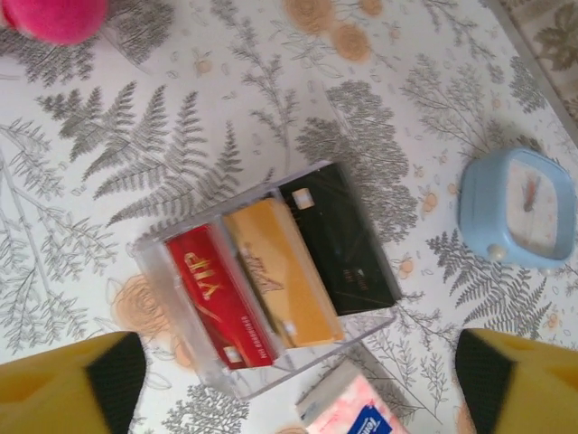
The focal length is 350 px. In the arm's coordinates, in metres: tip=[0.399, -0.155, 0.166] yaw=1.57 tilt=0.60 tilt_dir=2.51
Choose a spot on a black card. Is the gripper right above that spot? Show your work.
Black card: pixel (349, 259)
Going straight down, the gripper lands at: (226, 285)
Error right in the picture ≈ 0.067 m
Error up in the picture ≈ 0.012 m
Picture right, in the arm's axes = (cos(yaw), sin(yaw)) = (cos(1.57), sin(1.57)) = (0.001, 1.000)
Picture up, in the arm's axes = (-sin(yaw), cos(yaw)) = (-1.000, 0.001)
Move = error right · picture right + error up · picture up = 0.067 · (0.001, 1.000) + 0.012 · (-1.000, 0.001) = (-0.012, 0.067) m
Goal = tip + move = (0.399, -0.155) + (-0.012, 0.067) = (0.387, -0.088) m
Distance to move = √((-0.012)² + 0.067²) = 0.068 m
Lined up (within 0.02 m)? 0.068 ≥ 0.02, so no
